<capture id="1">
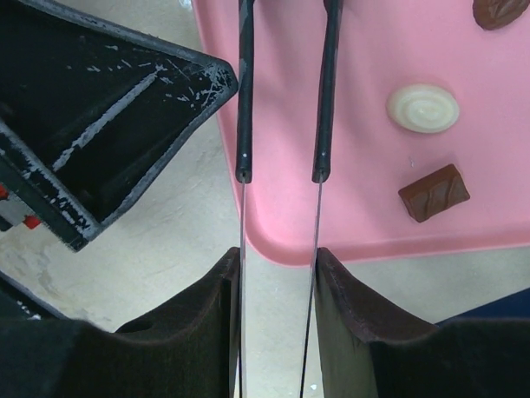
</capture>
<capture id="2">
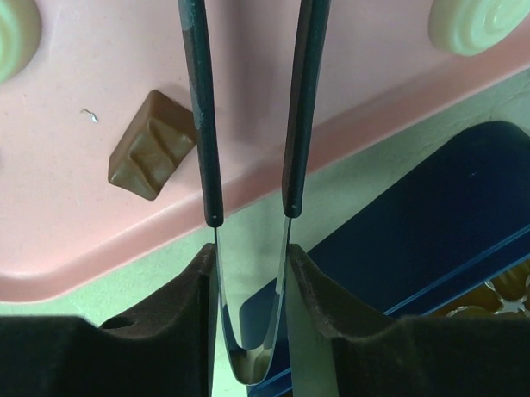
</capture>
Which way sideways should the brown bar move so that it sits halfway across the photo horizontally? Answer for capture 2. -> Right.
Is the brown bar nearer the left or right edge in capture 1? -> Right.
